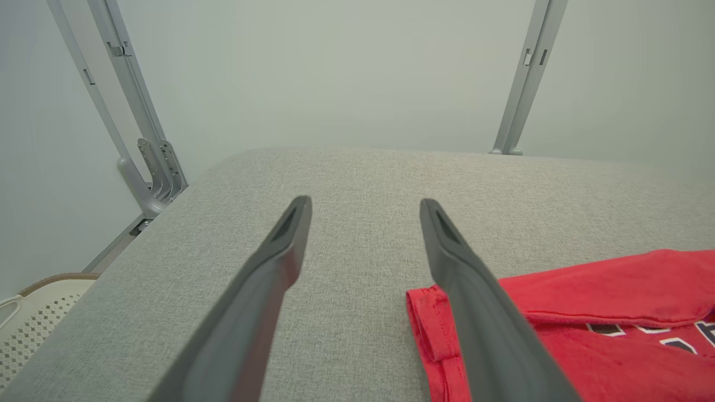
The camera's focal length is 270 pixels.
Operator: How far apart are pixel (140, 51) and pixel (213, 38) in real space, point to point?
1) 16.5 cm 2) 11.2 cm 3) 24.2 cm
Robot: 1)
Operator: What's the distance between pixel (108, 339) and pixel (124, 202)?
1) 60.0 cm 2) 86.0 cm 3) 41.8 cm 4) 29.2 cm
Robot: 1)
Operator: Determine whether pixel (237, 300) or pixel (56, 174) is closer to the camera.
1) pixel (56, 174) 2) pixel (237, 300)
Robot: 2)
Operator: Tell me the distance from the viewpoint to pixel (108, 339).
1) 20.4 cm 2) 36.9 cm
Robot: 1)
